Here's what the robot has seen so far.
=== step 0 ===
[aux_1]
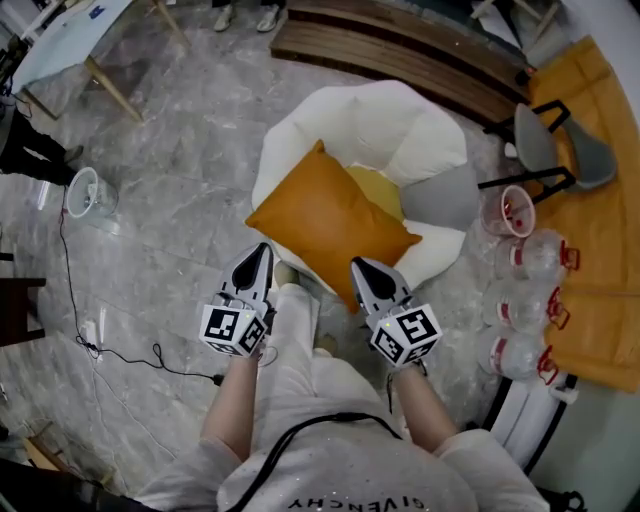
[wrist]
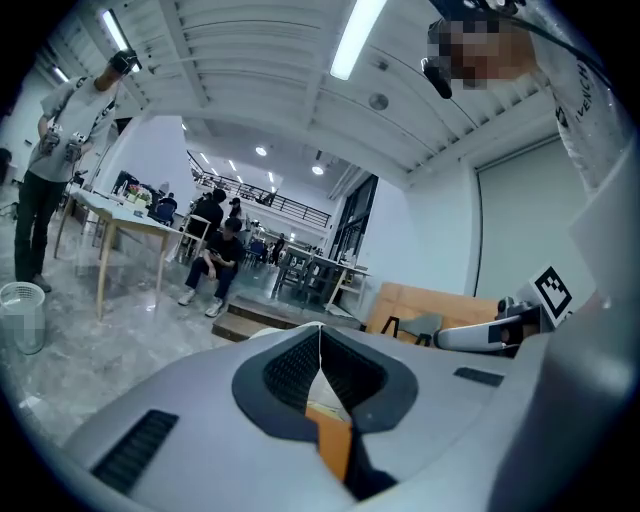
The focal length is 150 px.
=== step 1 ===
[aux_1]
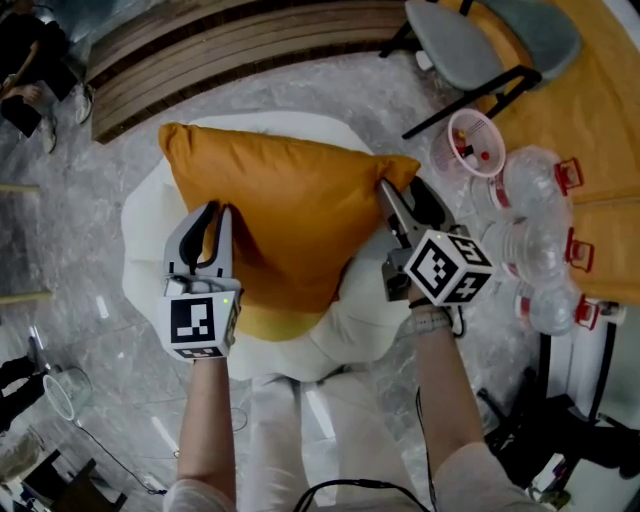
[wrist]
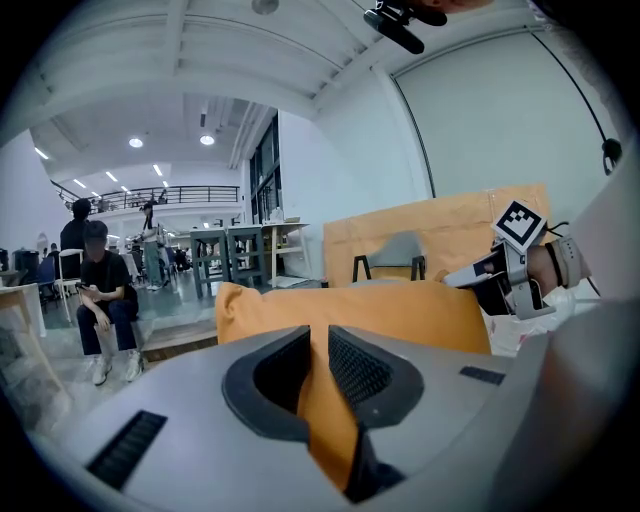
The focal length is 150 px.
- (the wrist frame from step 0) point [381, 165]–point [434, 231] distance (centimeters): 135
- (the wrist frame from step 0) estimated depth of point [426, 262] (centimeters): 157
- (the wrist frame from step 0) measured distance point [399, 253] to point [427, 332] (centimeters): 129
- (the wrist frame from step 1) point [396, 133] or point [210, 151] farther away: point [210, 151]
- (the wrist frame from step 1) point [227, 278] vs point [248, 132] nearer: point [227, 278]
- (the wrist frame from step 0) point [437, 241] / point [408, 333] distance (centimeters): 108
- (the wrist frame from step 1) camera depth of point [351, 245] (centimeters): 151
